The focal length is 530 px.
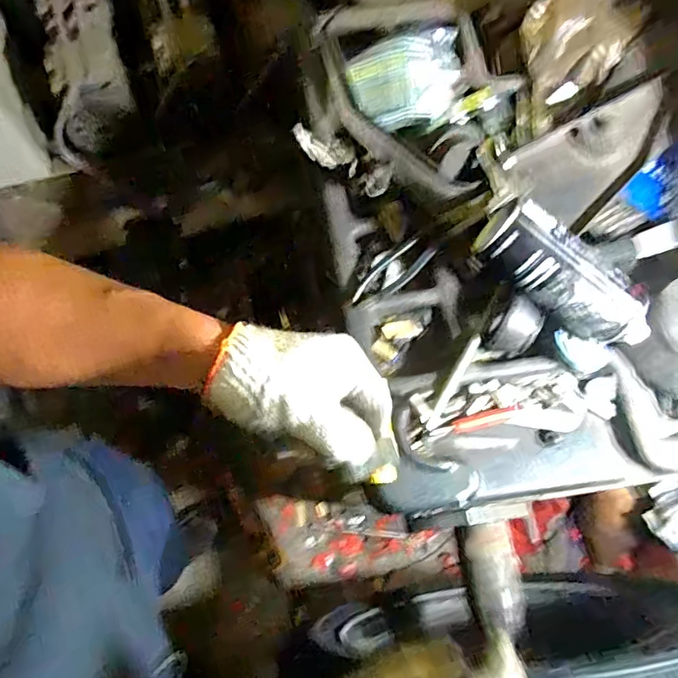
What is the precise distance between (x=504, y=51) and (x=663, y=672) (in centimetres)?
68.5

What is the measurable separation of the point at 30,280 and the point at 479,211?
444 mm

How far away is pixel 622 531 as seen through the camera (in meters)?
1.188

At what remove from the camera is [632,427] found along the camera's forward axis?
0.559 m

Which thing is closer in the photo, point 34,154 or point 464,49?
point 464,49

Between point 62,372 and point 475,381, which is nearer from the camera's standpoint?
point 62,372

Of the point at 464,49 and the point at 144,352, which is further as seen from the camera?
the point at 464,49

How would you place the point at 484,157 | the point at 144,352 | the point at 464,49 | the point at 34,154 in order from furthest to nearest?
the point at 34,154 > the point at 464,49 > the point at 484,157 > the point at 144,352

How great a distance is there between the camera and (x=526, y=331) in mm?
552

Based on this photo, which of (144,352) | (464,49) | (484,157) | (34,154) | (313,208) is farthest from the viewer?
(313,208)

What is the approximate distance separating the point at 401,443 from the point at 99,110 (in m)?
0.776

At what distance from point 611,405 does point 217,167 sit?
879mm

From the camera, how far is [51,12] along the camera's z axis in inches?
36.19

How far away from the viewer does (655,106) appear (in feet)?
2.024

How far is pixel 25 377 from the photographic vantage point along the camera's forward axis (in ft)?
1.080

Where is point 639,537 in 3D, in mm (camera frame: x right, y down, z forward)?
(647, 433, 1174)

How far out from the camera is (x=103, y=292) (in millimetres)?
328

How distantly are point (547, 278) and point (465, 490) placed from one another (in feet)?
0.717

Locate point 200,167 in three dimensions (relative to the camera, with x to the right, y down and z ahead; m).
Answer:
(-0.290, -0.357, 1.112)

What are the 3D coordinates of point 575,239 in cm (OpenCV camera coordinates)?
(22.5, -9.4, 53.3)

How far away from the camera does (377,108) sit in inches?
25.83

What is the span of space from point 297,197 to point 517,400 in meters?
0.759

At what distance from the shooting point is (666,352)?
56.4 cm
